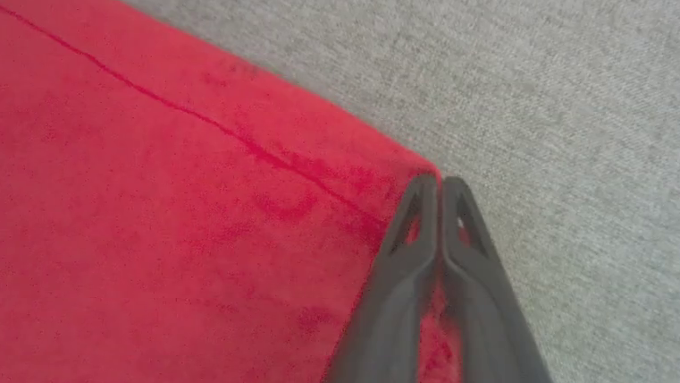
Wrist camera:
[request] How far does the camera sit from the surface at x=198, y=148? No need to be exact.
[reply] 0.12 metres
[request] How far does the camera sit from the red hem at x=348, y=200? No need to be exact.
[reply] 0.12 metres
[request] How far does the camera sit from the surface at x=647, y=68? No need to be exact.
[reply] 0.12 metres
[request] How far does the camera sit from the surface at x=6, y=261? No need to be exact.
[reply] 0.12 metres
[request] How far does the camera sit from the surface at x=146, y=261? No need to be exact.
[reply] 0.12 metres
